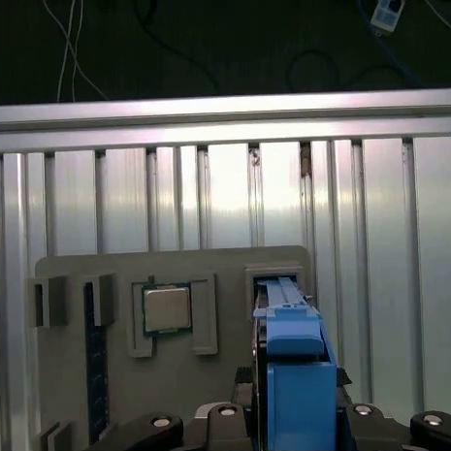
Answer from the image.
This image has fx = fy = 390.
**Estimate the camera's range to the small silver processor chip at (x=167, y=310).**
about 0.279m

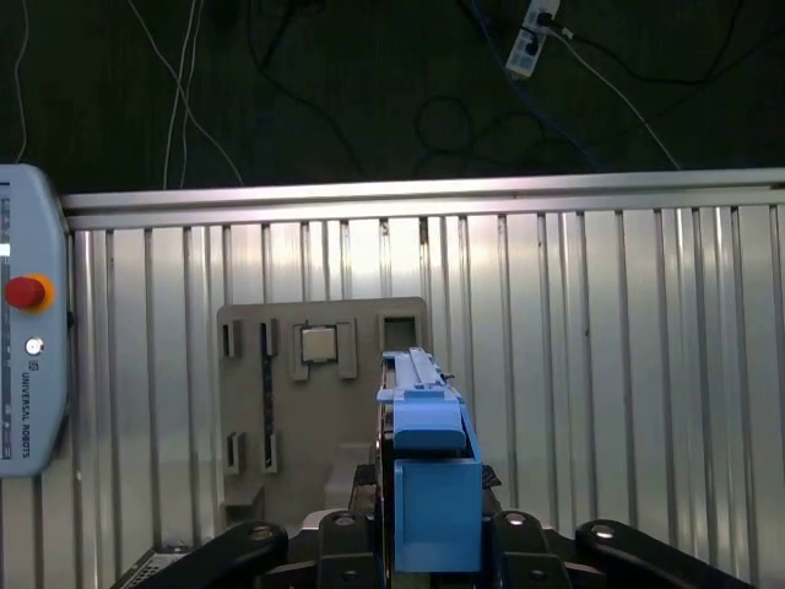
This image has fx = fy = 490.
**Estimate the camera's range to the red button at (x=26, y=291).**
about 0.437m

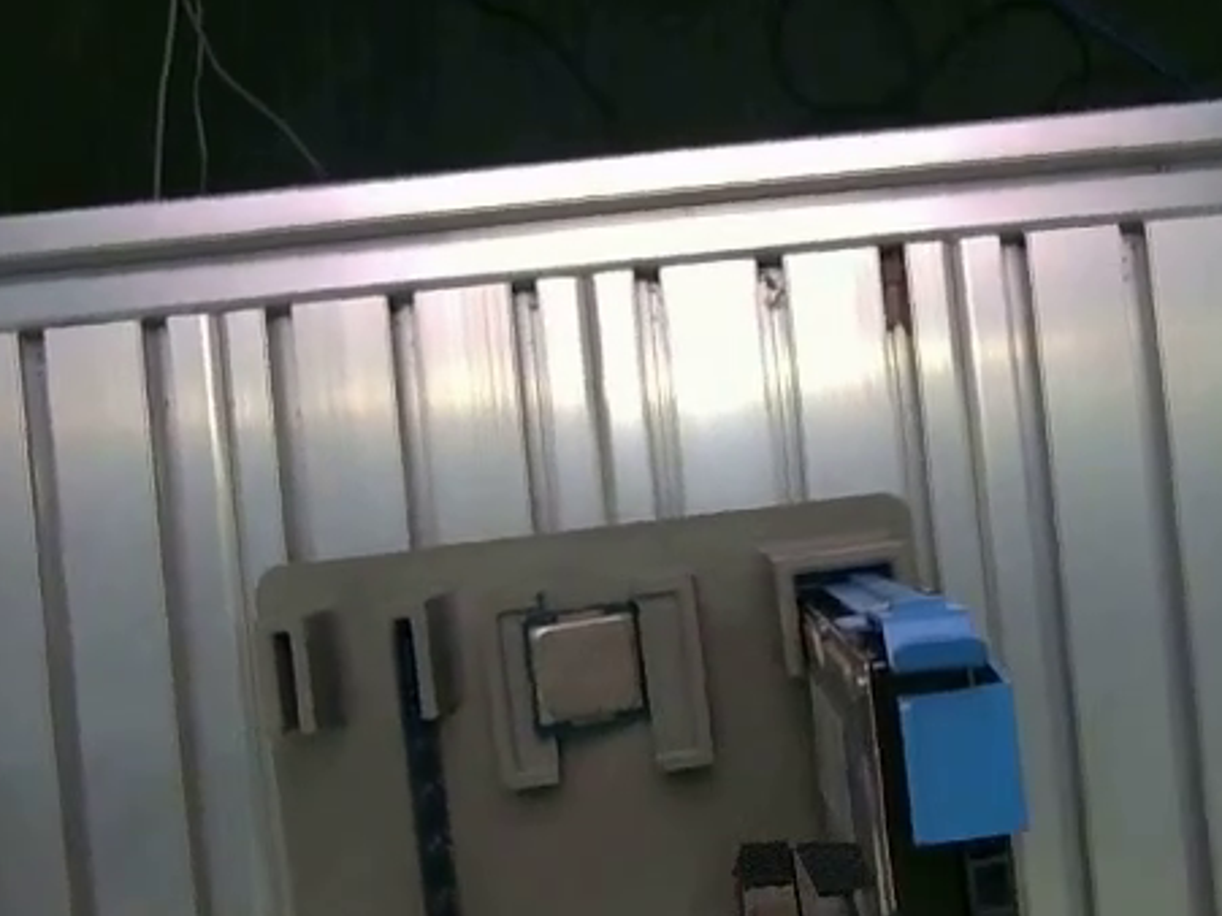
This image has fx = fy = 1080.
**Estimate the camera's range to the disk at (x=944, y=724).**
about 0.188m

